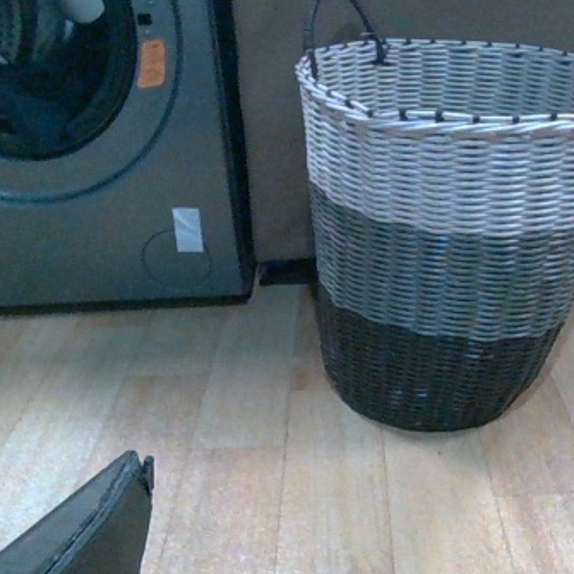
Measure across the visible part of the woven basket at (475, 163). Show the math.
Real size ≈ 51.6 cm
Edge pixels: (432, 429), (490, 44)
Apparent size = √((490 − 432)² + (429 − 44)²) = 389 px
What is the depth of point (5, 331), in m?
1.075
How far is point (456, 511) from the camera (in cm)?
76.5
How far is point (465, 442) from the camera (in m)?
0.856
